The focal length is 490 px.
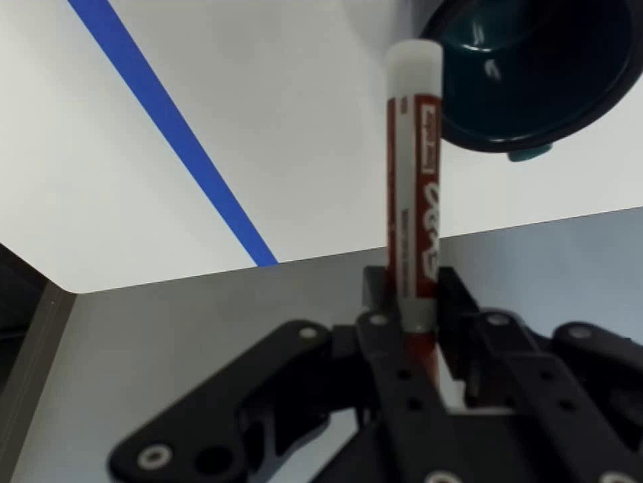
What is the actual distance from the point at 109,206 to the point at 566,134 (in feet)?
1.208

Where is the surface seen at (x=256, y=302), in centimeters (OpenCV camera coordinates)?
(-17.2, 16.1, 129.9)

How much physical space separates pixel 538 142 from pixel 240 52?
18.7 cm

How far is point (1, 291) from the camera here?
1705 mm

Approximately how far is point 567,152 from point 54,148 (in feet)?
1.299

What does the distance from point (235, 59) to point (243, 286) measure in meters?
1.063

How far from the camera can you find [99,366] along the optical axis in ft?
4.468

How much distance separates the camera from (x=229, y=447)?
85 millimetres

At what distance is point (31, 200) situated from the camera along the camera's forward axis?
437 millimetres

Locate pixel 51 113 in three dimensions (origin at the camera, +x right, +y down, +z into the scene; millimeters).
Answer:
(-197, -93, 357)

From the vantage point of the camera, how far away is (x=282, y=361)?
107 millimetres

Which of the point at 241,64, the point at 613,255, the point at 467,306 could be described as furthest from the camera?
the point at 613,255

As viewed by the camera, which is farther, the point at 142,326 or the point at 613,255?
the point at 142,326

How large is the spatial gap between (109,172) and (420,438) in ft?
1.272

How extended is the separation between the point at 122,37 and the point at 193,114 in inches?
2.67

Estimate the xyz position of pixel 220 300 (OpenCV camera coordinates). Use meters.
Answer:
(-0.278, 0.162, 1.341)

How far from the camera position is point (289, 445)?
11.4cm

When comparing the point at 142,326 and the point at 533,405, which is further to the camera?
the point at 142,326

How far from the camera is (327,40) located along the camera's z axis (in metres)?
0.305

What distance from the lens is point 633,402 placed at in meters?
0.107

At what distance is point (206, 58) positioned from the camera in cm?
31.8

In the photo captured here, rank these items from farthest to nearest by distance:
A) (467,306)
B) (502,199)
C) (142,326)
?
(142,326) > (502,199) > (467,306)
